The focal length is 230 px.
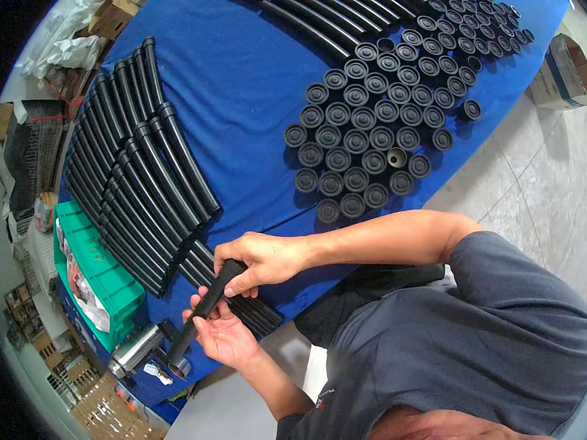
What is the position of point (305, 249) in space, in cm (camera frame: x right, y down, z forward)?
(1.5, 3.8, 28.4)

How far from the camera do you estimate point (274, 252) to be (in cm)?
27.9

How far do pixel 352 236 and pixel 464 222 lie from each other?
0.516 ft

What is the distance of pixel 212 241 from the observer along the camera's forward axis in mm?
400

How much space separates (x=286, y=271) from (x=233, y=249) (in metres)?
0.07

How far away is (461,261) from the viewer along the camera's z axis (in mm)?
210

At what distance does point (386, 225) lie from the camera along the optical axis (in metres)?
0.28

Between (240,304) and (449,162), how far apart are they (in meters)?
0.44

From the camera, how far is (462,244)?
218mm

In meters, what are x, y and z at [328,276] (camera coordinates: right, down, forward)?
(0.060, 0.097, 0.377)

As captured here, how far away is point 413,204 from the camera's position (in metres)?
0.31

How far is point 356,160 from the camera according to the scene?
29.6cm

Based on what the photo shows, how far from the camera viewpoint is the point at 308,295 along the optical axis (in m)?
0.39

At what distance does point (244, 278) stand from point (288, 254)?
0.217ft

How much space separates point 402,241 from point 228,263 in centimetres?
23.3

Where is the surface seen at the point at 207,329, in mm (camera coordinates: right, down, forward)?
(-131, 158, 283)

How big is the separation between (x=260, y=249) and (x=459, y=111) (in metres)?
0.37

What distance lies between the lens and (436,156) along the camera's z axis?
285 millimetres
